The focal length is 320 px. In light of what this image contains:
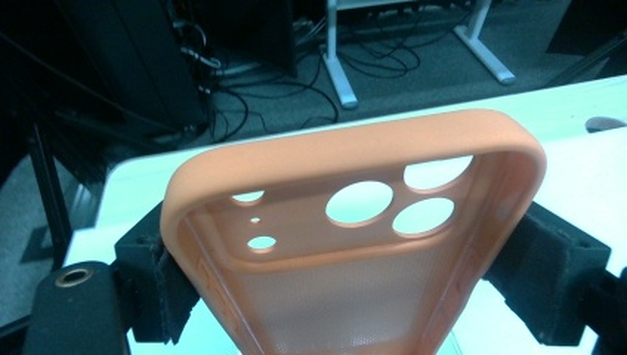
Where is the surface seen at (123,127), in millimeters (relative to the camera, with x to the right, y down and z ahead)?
(-713, -187, 1196)

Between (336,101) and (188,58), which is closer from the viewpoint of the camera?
(188,58)

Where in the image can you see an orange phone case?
(355, 244)

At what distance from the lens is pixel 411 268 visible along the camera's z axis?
93 millimetres

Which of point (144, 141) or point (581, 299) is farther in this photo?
point (144, 141)

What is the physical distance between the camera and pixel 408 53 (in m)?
1.605

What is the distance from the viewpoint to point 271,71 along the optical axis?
1.585 m

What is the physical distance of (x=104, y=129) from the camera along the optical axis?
107.4 cm

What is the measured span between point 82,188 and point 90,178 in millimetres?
53

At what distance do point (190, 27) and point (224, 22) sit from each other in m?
0.145

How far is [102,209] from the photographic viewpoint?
1.034 feet

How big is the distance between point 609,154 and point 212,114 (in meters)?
1.361

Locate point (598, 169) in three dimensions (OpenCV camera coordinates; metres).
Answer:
(0.263, -0.008, 0.294)

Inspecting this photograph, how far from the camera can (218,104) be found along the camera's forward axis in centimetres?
146.2

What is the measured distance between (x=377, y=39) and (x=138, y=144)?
1.277 meters

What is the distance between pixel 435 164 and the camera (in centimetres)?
30.9

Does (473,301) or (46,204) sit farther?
(46,204)

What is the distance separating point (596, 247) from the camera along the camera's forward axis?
0.208ft
